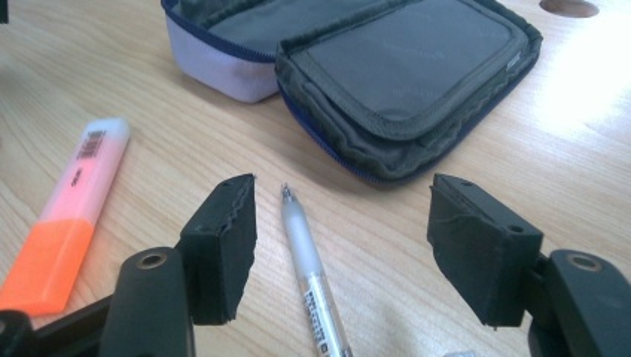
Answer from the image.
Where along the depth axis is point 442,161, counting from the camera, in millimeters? around 186 mm
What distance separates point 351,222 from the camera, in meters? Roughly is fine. around 0.16 m
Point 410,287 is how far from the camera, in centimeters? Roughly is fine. around 14 cm
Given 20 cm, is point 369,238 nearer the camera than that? yes
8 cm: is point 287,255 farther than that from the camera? yes
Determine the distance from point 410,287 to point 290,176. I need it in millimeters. around 85 mm
